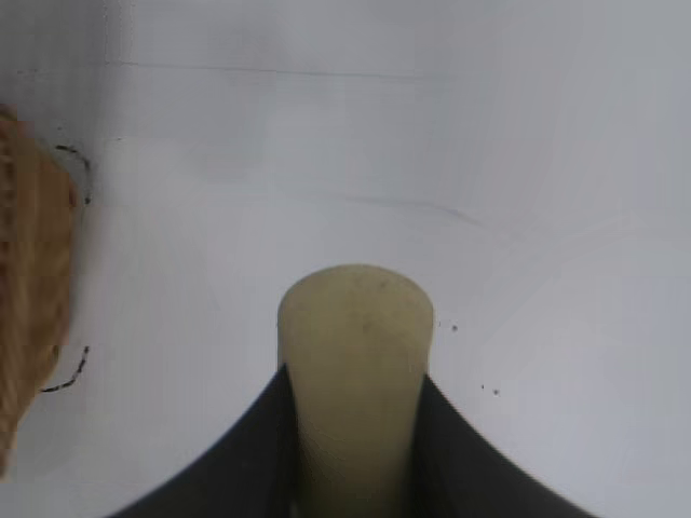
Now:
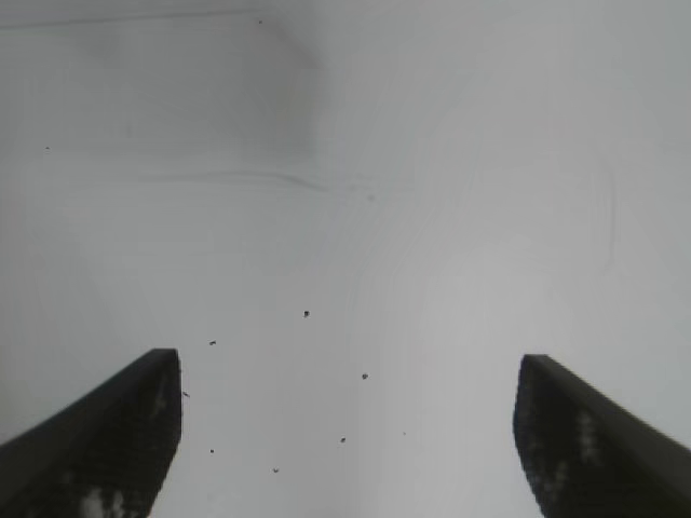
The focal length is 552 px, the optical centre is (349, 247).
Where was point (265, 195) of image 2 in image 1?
[432, 228]
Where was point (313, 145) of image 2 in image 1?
[478, 194]
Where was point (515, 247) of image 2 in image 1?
[634, 301]
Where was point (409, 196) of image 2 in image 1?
[550, 246]
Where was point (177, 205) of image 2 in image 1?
[362, 226]
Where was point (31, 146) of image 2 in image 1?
[262, 165]
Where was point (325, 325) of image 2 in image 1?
[464, 343]
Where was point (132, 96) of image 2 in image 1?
[345, 138]
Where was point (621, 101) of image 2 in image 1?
out of view
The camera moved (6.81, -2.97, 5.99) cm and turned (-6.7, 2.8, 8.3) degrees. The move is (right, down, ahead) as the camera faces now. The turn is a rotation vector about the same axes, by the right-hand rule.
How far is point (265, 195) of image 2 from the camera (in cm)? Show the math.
In image 1: (432, 228)
Lens distortion: small
Corrected for the turn = (432, 228) rotated by (6.7, -2.8, -8.3) degrees = (397, 153)
Parallax in x = 397 - 265 = 132 px
Pixels from centre = 397 - 349 = 48 px
Depth = (focal length · move right - pixels from centre · move ahead) / parallax = (552 · 6.81 - 48 · 5.99) / 132 = (3759.12 - 287.52) / 132 = 3471.6 / 132 = 26.3 cm
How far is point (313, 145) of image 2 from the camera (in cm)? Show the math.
In image 1: (478, 194)
Lens distortion: small
Corrected for the turn = (478, 194) rotated by (6.7, -2.8, -8.3) degrees = (438, 112)
Parallax in x = 438 - 313 = 125 px
Pixels from centre = 438 - 349 = 89 px
Depth = (focal length · move right - pixels from centre · move ahead) / parallax = (552 · 6.81 - 89 · 5.99) / 125 = (3759.12 - 533.11) / 125 = 3226.01 / 125 = 25.8 cm
